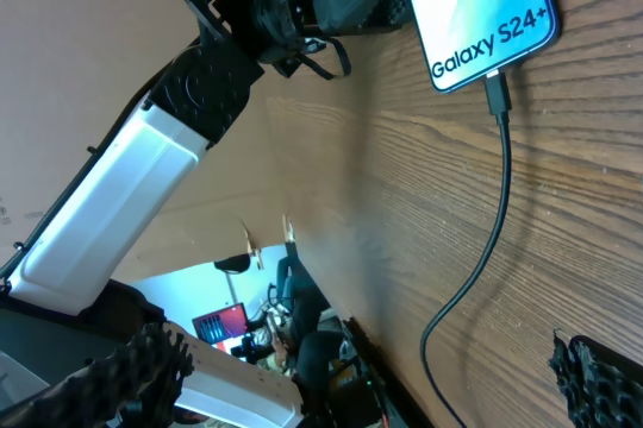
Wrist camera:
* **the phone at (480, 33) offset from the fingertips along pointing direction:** 15 centimeters
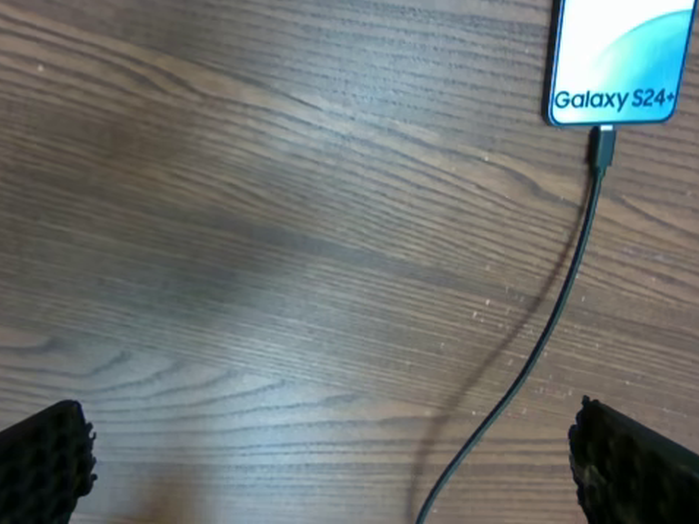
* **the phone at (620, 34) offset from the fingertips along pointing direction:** 20 centimeters
